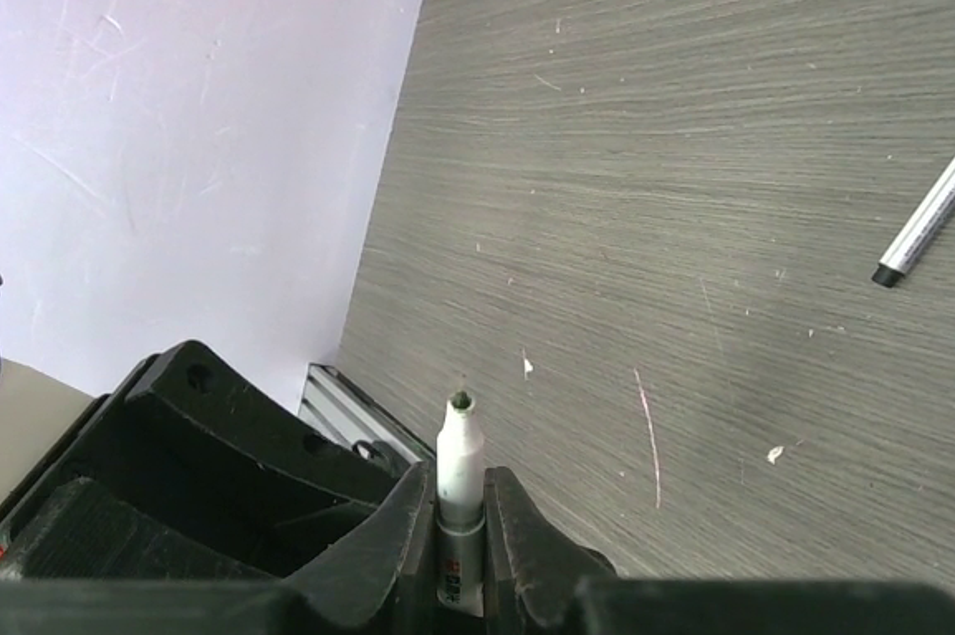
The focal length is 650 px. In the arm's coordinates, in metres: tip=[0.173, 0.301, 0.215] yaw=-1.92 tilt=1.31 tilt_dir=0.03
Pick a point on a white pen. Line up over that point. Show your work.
White pen: at (459, 442)
Going straight down, the gripper lands at: (872, 511)
Gap right in the image ≈ 0.035 m, ignoring height (the point only appears left of the landing spot because of the viewpoint)
Gap up in the image ≈ 0.001 m
Image right, in the arm's axes = (cos(yaw), sin(yaw)) = (cos(-1.92), sin(-1.92)) = (-0.342, -0.940)
Image up, in the arm's axes = (-sin(yaw), cos(yaw)) = (0.940, -0.342)
Move = gap right · image right + gap up · image up = 0.035 · (-0.342, -0.940) + 0.001 · (0.940, -0.342) = (-0.011, -0.033) m
New position = tip + move = (0.173, 0.301) + (-0.011, -0.033) = (0.162, 0.268) m
Distance to move = √((-0.011)² + (-0.033)²) = 0.035 m
Lined up before the move (within 0.02 m)? 0.035 ≥ 0.02, so no
